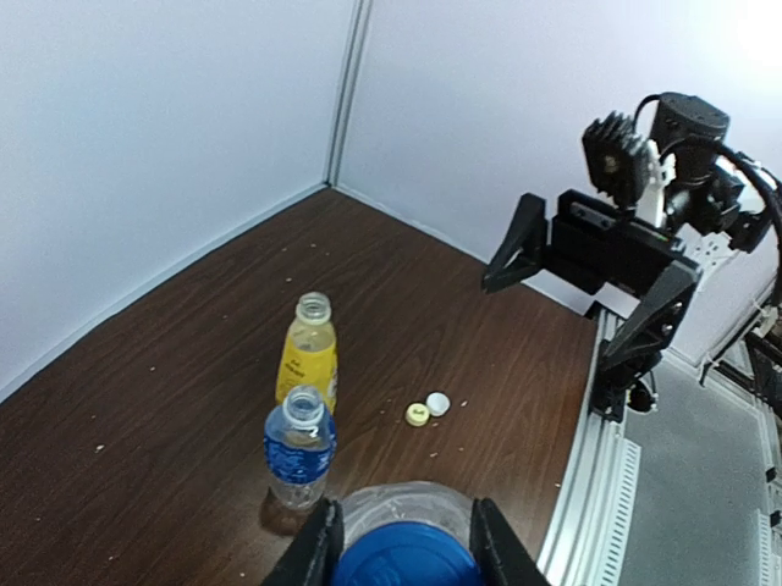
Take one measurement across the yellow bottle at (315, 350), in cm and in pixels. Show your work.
Actual size ≈ 5.0 cm
Edge pixels: (284, 346), (335, 353)
Size in the image = sqrt((335 - 284)^2 + (353 - 346)^2) = 51 px
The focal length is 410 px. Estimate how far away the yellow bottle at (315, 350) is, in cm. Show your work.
Depth = focal length * actual size / size in the image = 410 * 5.0 / 51 = 40.2 cm
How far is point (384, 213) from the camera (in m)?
0.923
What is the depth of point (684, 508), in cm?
51.0
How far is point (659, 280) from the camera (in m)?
0.215
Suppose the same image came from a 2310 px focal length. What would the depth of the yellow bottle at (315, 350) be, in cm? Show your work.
Depth = focal length * actual size / size in the image = 2310 * 5.0 / 51 = 226.5 cm
